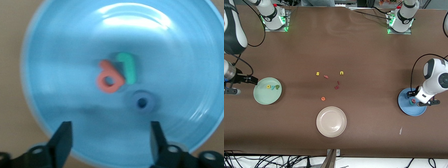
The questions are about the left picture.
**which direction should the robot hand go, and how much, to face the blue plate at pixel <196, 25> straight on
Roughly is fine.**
Right: 3 in and up: 4 in.

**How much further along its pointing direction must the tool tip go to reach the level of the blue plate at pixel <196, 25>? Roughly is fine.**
1 in.

